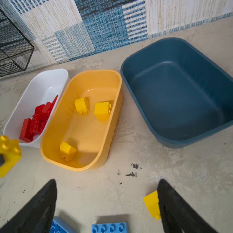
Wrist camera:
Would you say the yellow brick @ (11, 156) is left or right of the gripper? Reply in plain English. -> In this image, the yellow brick @ (11, 156) sits on the gripper's left.
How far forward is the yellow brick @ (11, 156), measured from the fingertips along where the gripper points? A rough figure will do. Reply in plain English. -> The approach depth from the fingertips to the yellow brick @ (11, 156) is about 3 inches.
